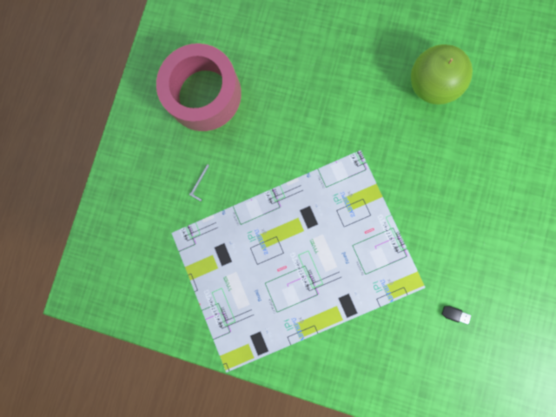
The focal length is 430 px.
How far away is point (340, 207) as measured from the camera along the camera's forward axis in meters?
0.605

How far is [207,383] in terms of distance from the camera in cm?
140.2

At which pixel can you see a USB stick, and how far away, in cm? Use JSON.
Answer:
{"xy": [455, 314], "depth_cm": 56.9}

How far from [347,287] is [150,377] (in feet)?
3.525

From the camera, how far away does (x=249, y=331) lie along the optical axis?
59.6 centimetres

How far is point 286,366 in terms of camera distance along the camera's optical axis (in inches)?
23.12

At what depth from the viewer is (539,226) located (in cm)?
58.1

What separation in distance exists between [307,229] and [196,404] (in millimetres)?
1044

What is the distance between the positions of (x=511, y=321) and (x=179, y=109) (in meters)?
0.531

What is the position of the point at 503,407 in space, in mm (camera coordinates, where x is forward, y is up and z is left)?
(559, -259, -294)

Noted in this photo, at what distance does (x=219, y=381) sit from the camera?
1400 millimetres

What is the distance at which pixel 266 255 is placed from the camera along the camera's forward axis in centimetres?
60.6

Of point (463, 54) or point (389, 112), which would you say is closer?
point (463, 54)

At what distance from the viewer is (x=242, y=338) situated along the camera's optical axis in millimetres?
596

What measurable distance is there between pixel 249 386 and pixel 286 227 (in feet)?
3.153

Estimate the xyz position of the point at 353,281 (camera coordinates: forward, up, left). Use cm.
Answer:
(59.3, -10.0, -10.4)
